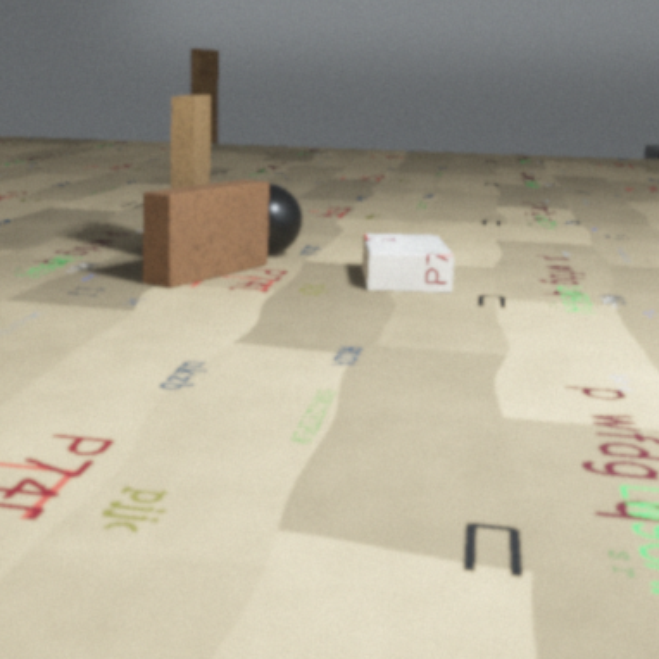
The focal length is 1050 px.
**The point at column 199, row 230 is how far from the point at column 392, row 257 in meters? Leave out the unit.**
0.10

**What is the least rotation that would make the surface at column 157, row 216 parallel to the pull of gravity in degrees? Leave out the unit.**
0

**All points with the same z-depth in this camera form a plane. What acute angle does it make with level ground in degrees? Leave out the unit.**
76

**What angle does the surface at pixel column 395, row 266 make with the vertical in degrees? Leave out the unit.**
0

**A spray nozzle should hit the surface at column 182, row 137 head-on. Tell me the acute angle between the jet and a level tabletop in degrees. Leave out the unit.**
0

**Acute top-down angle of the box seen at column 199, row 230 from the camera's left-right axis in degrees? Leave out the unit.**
58

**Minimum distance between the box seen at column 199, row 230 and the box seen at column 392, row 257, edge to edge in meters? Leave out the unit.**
0.05

